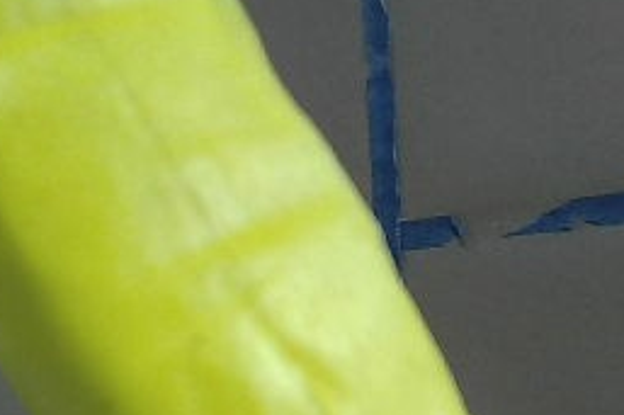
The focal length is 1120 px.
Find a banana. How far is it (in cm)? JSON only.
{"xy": [163, 256], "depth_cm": 11.0}
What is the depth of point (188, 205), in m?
0.112
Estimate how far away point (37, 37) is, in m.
0.110
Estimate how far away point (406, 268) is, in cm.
37.2
